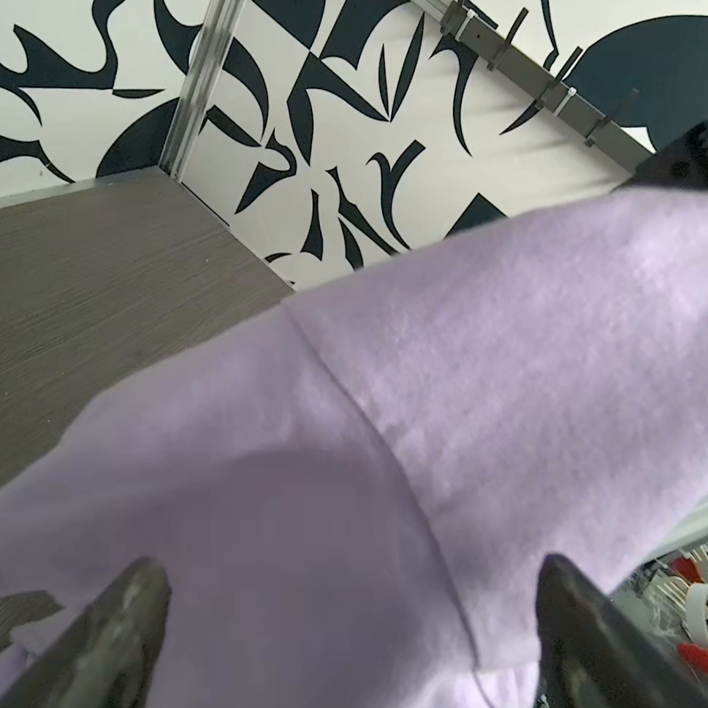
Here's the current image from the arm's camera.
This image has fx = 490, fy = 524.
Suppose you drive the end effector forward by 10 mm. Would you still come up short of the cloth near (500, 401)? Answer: yep
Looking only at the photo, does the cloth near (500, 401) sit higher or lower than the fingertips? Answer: higher
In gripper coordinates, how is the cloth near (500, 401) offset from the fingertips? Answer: 35 mm to the right / 22 mm up / 26 mm forward
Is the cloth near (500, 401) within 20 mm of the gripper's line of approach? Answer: nope
